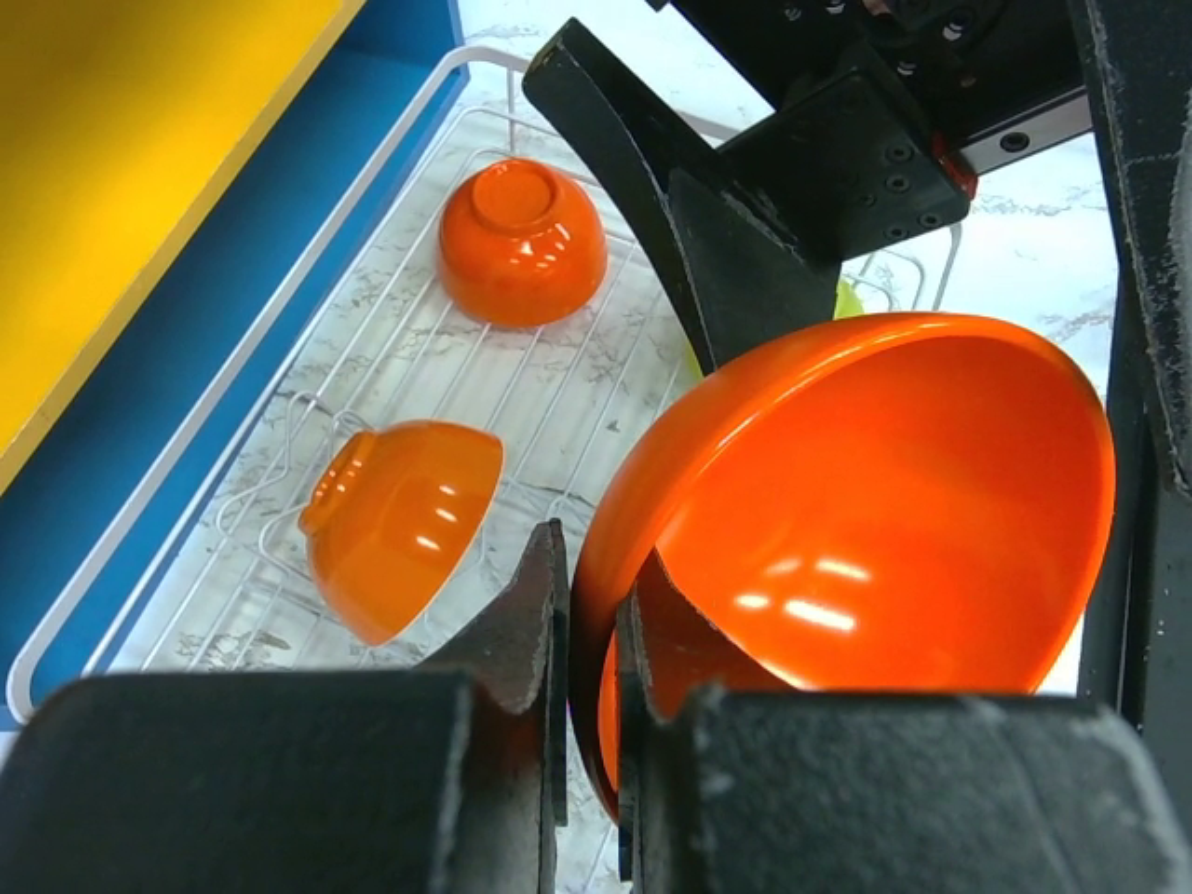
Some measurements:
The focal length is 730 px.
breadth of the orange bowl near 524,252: 10 cm
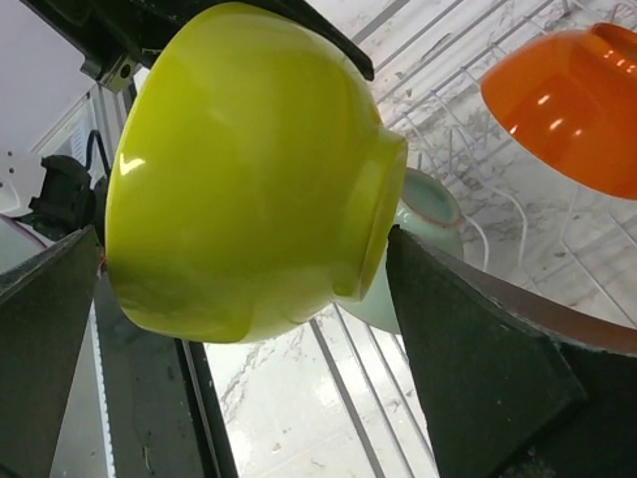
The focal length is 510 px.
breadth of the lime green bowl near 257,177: 8 cm
